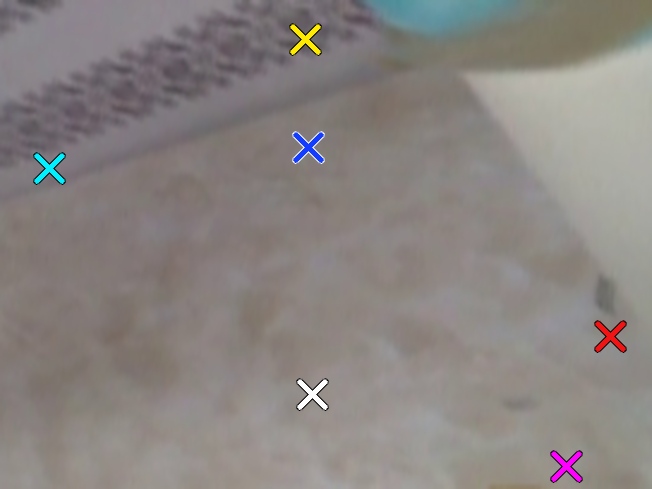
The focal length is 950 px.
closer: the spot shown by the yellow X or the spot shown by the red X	The spot shown by the red X
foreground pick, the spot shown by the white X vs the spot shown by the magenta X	The spot shown by the magenta X
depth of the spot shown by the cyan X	35.7 in
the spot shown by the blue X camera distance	29.3 in
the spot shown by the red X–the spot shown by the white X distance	6.8 in
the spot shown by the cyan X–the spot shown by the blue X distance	12.0 in
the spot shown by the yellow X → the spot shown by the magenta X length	15.6 in
